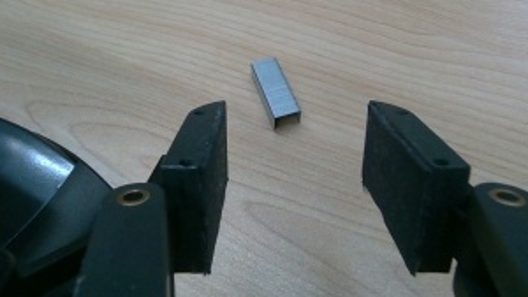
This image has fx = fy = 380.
What's the minimum gripper opening that fits around the small ribbed silvery block in centimeters? Tell me briefly.
Answer:
Around 1.4cm across.
